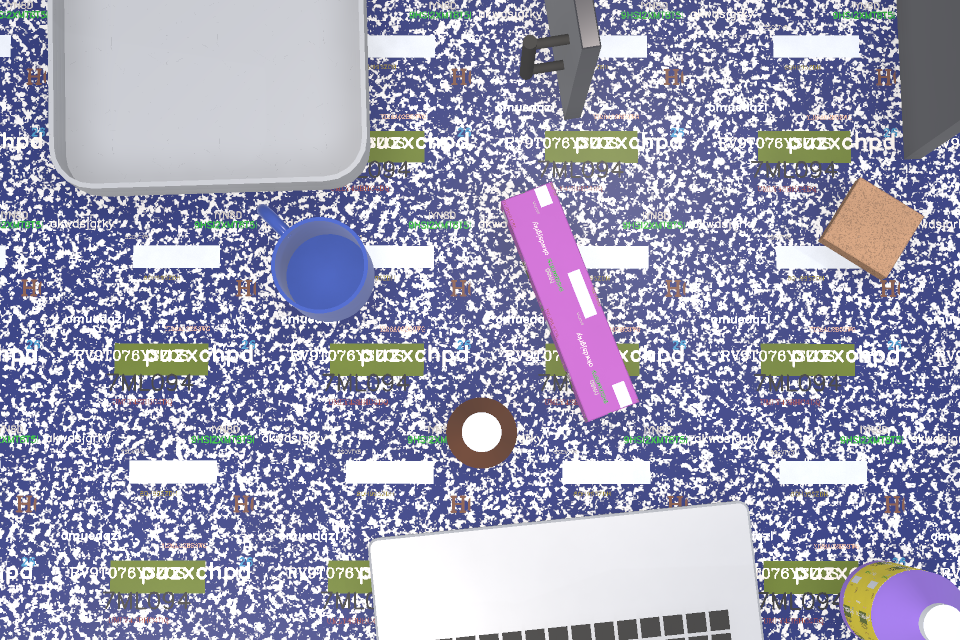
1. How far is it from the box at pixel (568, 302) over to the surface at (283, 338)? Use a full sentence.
Measured in 3D, the distance from the box at pixel (568, 302) to the surface at (283, 338) is 0.8 feet.
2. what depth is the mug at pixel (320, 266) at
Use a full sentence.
The mug at pixel (320, 266) appears at a camera distance of 4.6 feet.
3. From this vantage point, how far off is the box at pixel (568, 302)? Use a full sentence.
The box at pixel (568, 302) is at a depth of 4.4 feet.
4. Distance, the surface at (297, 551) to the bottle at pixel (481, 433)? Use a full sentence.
The bottle at pixel (481, 433) lies at a distance from the surface at (297, 551) of about 0.7 feet.
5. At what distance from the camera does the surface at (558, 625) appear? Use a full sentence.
The distance from the camera to the surface at (558, 625) is 4.4 feet.
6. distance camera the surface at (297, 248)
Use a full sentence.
From where the picture was taken, the surface at (297, 248) is about 4.6 feet away.
